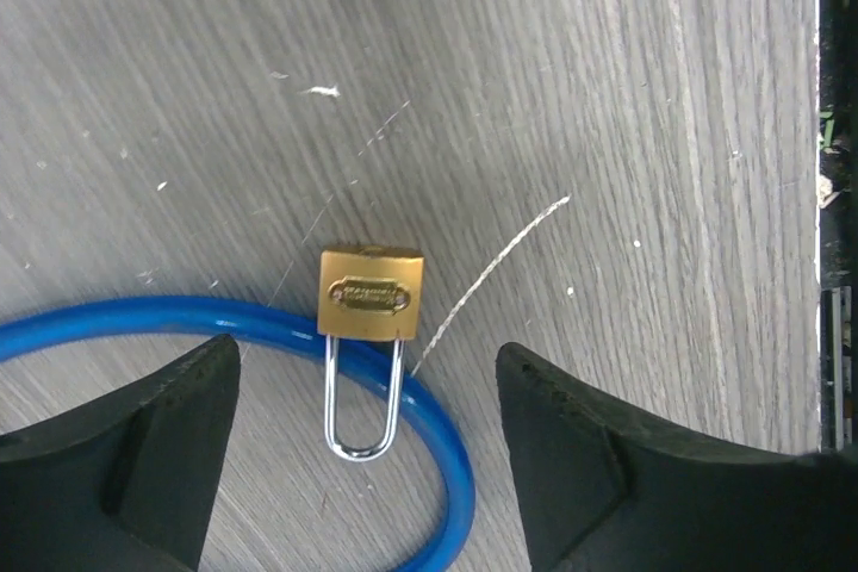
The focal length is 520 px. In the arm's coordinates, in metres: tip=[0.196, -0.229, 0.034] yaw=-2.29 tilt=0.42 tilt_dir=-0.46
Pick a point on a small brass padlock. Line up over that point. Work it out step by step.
Small brass padlock: pixel (371, 274)
Spot straight below the gripper: (366, 341)
Offset right in the image ≈ 0.001 m
Offset up in the image ≈ 0.021 m
Image right, in the arm's axes = (cos(yaw), sin(yaw)) = (cos(-2.29), sin(-2.29)) = (-0.659, -0.752)
Image up, in the arm's axes = (-sin(yaw), cos(yaw)) = (0.752, -0.659)
Move = offset right × image right + offset up × image up = 0.001 × (-0.659, -0.752) + 0.021 × (0.752, -0.659) = (0.015, -0.015) m
Goal = tip + move = (0.196, -0.229) + (0.015, -0.015) = (0.211, -0.244) m
Length of the move = √(0.015² + (-0.015)²) = 0.021 m
Already lined up (within 0.02 m)? 0.021 ≥ 0.02, so no
